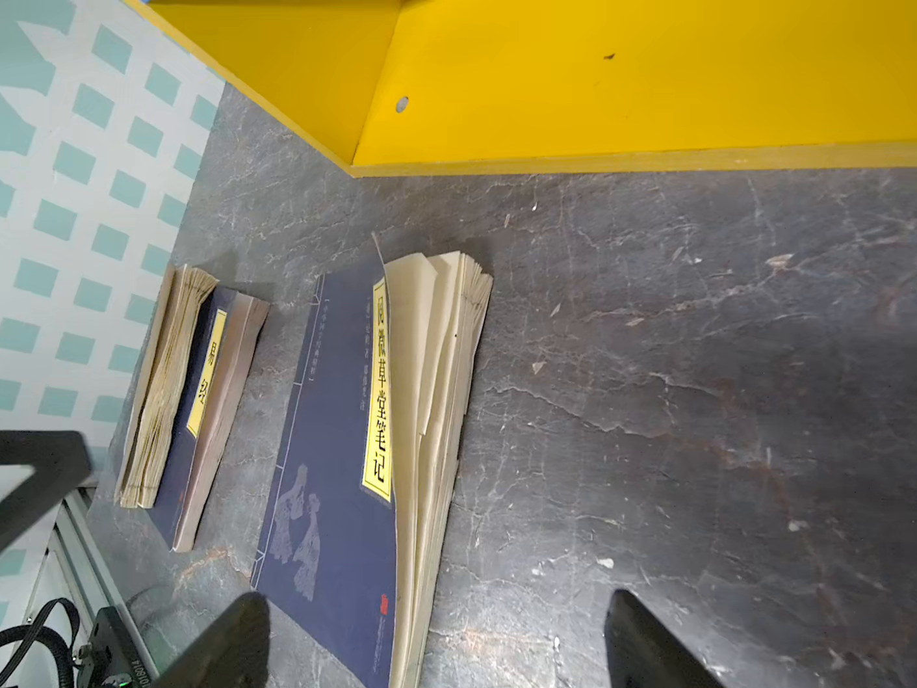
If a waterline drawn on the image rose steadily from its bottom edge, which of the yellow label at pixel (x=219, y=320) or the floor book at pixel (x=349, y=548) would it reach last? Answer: the yellow label
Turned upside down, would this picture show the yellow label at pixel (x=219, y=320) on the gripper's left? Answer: no
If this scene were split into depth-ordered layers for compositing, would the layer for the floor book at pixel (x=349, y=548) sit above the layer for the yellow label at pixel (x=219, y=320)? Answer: yes
